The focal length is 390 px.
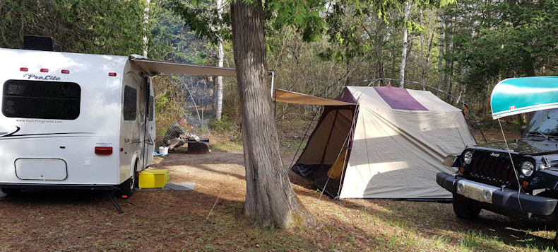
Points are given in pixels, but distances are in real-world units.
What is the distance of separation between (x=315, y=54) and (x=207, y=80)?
705 centimetres

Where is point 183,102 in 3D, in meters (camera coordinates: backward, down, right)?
(-17.72, -1.05, -4.35)

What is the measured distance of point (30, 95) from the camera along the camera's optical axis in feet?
18.3

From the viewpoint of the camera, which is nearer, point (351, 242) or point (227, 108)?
point (351, 242)

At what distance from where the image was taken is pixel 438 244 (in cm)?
478

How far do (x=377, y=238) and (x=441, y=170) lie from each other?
340 cm

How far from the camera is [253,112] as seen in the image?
498 cm

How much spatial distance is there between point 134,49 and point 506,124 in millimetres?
18963

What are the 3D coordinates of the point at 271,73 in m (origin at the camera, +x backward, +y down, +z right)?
(-6.12, -0.83, -0.12)

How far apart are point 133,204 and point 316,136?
4.85m

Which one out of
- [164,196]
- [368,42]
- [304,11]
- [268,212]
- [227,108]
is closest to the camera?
[304,11]

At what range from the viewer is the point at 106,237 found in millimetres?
4484

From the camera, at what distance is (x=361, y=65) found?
64.8 ft

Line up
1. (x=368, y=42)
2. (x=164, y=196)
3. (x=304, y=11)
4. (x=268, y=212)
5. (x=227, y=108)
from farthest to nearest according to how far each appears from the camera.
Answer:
(x=227, y=108)
(x=368, y=42)
(x=164, y=196)
(x=268, y=212)
(x=304, y=11)

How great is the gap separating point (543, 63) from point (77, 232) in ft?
59.2

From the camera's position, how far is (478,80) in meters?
18.1

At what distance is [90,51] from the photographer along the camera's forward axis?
931 centimetres

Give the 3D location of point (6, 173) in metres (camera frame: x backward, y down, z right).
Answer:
(-5.51, 0.67, -3.88)

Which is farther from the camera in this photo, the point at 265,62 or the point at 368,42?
the point at 368,42

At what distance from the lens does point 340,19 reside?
7.83 m

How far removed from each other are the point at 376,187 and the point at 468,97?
58.0 feet

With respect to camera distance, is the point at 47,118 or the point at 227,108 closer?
the point at 47,118

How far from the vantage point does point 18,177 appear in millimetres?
5531
